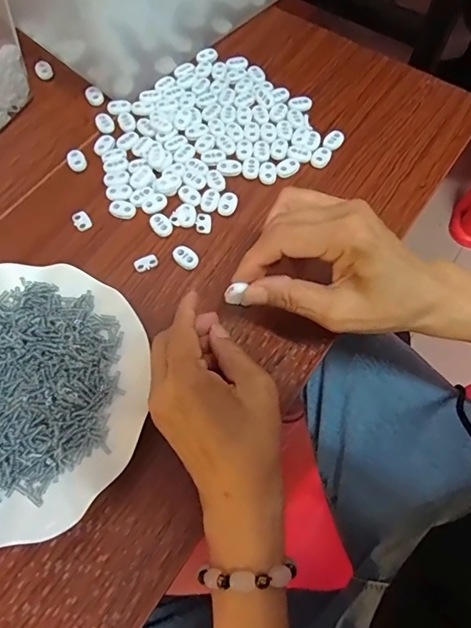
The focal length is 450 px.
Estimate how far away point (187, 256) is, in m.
0.36
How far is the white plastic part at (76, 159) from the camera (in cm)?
40.6
